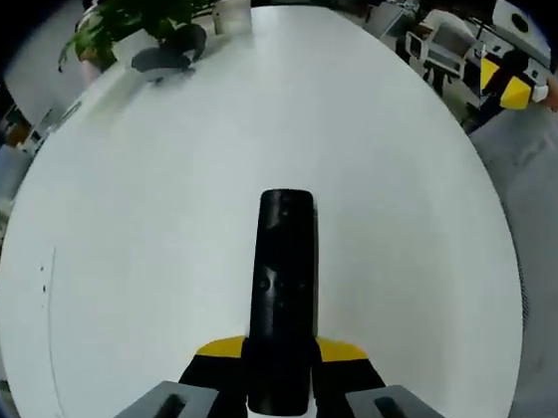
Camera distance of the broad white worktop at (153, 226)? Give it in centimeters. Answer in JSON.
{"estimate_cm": 16.3}
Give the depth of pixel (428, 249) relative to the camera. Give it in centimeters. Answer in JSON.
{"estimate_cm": 14.1}
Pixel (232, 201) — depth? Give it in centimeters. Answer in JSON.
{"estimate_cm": 16.9}
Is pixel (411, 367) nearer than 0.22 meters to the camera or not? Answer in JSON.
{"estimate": true}
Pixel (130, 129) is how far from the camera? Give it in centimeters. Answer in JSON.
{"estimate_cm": 23.9}
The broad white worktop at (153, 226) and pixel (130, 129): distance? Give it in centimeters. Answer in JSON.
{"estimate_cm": 19.1}
